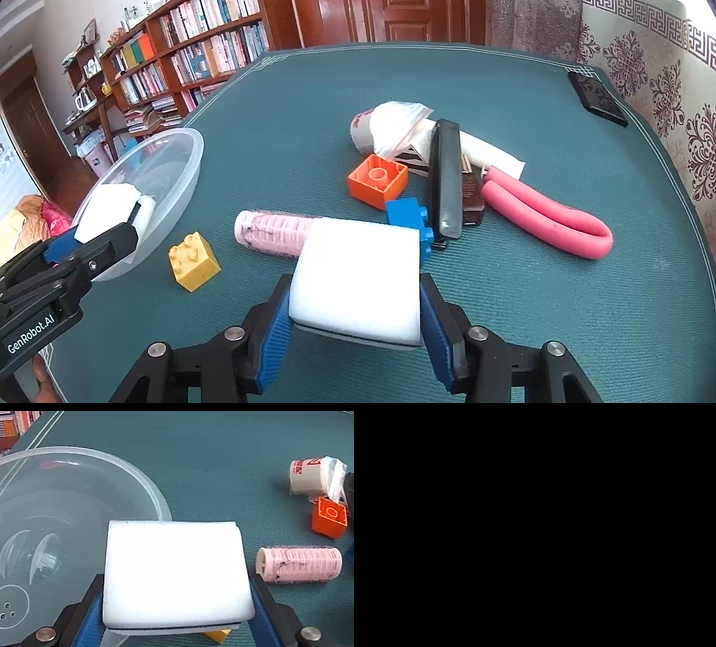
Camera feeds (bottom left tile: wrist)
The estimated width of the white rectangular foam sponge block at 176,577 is 57 mm.
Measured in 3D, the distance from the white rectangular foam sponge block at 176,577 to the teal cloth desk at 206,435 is 296 mm.
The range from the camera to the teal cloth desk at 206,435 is 369 mm.
